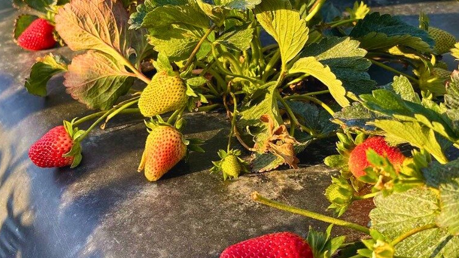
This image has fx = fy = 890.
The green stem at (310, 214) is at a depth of 43 cm.
